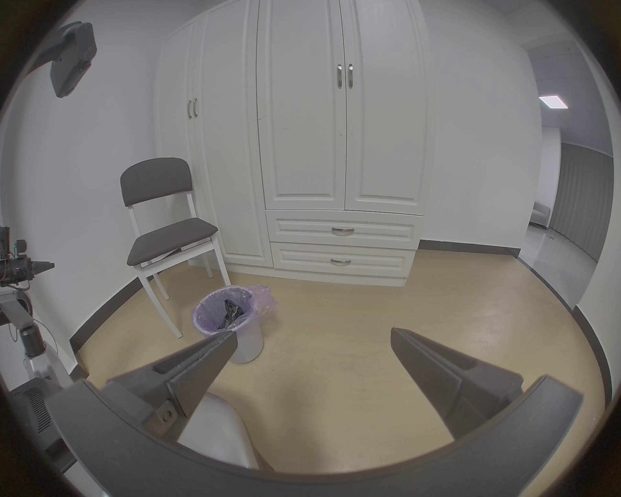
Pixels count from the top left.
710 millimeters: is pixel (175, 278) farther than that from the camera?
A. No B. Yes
B. Yes
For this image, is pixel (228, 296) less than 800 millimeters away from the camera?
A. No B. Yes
B. Yes
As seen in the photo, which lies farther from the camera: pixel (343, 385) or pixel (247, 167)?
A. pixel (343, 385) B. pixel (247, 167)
B. pixel (247, 167)
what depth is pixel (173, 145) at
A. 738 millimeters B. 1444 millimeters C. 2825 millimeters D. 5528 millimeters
A. 738 millimeters
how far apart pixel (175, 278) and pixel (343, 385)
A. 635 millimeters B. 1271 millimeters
B. 1271 millimeters
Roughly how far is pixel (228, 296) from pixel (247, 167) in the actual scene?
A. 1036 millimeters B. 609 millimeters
B. 609 millimeters
